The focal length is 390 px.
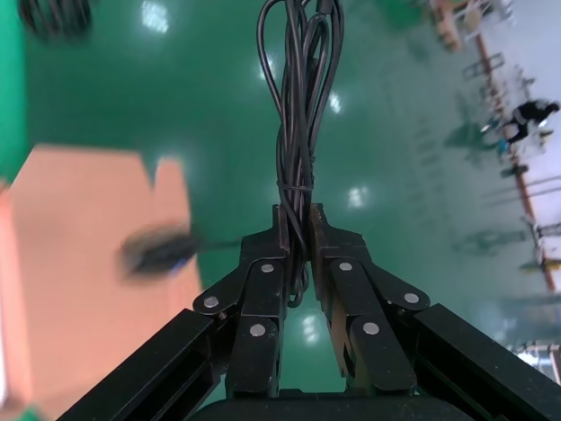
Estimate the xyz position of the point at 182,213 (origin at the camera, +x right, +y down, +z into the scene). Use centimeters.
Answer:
(-12.9, 0.4, 51.5)

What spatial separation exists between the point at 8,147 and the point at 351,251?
1.706 ft

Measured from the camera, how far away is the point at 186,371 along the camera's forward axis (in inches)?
3.43

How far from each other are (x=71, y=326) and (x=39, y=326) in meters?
0.031

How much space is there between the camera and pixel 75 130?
0.557 m

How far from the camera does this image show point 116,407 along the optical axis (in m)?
0.070

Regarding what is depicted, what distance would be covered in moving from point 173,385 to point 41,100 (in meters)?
0.574

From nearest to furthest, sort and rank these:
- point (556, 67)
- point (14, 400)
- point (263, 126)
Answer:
point (14, 400) < point (263, 126) < point (556, 67)

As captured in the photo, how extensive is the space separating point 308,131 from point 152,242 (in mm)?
389

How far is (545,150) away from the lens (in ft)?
11.466

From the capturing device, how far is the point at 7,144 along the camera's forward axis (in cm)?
48.4

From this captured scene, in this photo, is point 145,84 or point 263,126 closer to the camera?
point 145,84

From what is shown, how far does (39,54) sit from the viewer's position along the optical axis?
1.786 ft

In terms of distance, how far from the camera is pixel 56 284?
1.355ft

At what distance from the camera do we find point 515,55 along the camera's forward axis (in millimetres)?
3567

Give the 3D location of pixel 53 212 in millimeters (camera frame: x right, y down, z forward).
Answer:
(-247, 2, 420)

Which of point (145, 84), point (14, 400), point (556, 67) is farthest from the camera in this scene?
point (556, 67)

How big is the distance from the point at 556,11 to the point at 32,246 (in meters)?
4.322

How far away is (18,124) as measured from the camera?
50.0 centimetres

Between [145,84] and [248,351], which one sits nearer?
[248,351]

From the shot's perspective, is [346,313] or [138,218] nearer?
[346,313]

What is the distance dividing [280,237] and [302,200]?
0.75 inches

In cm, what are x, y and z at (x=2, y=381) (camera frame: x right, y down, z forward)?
(-30.4, 18.7, 41.7)
